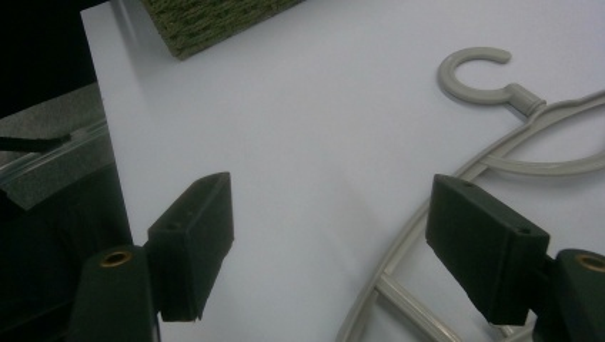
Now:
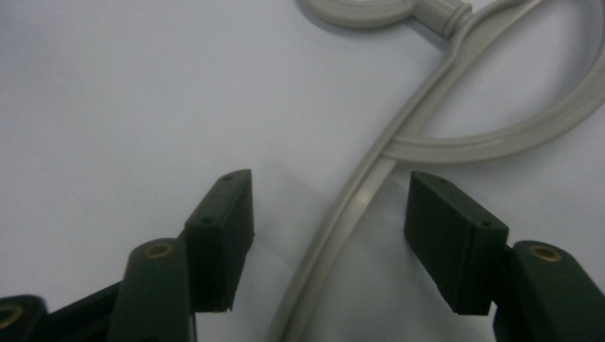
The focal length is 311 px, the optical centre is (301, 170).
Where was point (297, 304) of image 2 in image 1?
[416, 225]
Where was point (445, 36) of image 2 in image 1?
[527, 115]
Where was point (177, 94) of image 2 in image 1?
[361, 115]
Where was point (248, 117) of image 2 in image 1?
[400, 133]
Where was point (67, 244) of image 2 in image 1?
[288, 172]
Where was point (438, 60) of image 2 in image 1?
[520, 126]
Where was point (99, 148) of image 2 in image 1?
[313, 131]
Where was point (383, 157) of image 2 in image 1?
[478, 163]
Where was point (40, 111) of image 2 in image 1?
[284, 109]
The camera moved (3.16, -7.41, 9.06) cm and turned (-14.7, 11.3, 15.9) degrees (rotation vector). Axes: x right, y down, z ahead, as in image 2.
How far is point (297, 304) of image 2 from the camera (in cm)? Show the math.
In image 1: (416, 225)
Lens distortion: small
Without the rotation = (416, 225) rotated by (14.7, -11.3, -15.9) degrees = (350, 121)
Shift in y = 121 - 304 = -183 px
Pixels from centre = 121 - 170 = -49 px
Depth = (focal length × move down - pixels from centre × move ahead) / shift = (311 × (-7.41) - (-49) × 9.06) / (-183) = (-2304.51 - (-443.94)) / (-183) = -1860.57 / (-183) = 10.2 cm
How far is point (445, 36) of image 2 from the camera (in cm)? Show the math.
In image 1: (527, 115)
Lens distortion: small
Without the rotation = (527, 115) rotated by (14.7, -11.3, -15.9) degrees = (429, -14)
Shift in y = -14 - 36 = -50 px
Pixels from centre = -14 - 170 = -184 px
Depth = (focal length × move down - pixels from centre × move ahead) / shift = (311 × (-7.41) - (-184) × 9.06) / (-50) = (-2304.51 - (-1667.04)) / (-50) = -637.47 / (-50) = 12.7 cm
